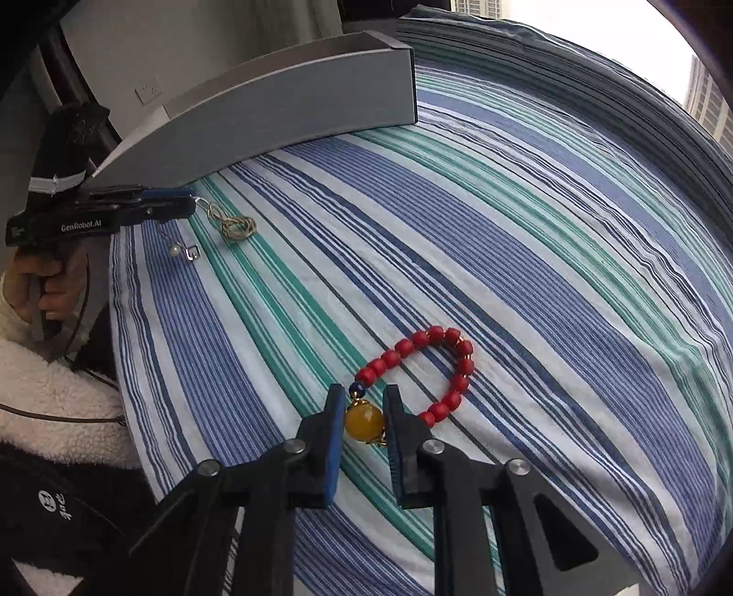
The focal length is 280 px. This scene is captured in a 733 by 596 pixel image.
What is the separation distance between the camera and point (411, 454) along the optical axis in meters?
0.079

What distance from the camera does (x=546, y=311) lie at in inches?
6.12

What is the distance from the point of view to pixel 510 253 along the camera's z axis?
178 millimetres

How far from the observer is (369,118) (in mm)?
265

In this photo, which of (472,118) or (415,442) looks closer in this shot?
(415,442)

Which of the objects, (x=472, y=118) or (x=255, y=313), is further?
(x=472, y=118)

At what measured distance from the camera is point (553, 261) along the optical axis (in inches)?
6.72

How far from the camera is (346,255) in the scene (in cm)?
19.4

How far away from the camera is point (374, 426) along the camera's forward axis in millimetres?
113

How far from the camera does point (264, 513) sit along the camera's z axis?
52mm

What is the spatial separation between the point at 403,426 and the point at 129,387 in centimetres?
22.6

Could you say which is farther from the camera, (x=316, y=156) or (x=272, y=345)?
(x=316, y=156)

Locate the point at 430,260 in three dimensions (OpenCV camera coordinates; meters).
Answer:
(0.045, -0.038, 0.183)

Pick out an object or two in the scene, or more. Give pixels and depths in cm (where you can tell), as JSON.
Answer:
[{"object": "striped bedsheet", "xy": [550, 275], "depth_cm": 16.6}, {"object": "red bead bracelet", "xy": [435, 367]}]

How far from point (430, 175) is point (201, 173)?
0.292 metres

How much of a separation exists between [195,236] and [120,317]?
11.6cm

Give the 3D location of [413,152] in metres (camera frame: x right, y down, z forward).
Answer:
(0.050, -0.163, 0.243)

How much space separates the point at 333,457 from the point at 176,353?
0.166m
